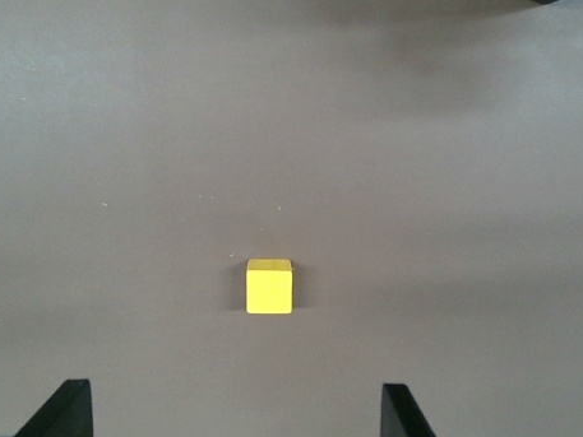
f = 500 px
Operator: Let me check the distance from the spot at pixel (41, 325) to the spot at pixel (376, 8). (Unit: cm)
Robot: 53.4
Operator: Let me check the distance from the spot at pixel (516, 23) to the spot at pixel (516, 316). (Unit: cm)
Robot: 34.0
Operator: Let me check the distance from the spot at pixel (364, 242) to the spot at pixel (392, 21). (Unit: cm)
Robot: 24.8
Operator: How far does the camera sit from the spot at pixel (516, 316)? (Unit: cm)
Robot: 60.9
Operator: distance from camera to the spot at pixel (41, 325)? (Unit: cm)
Robot: 58.4
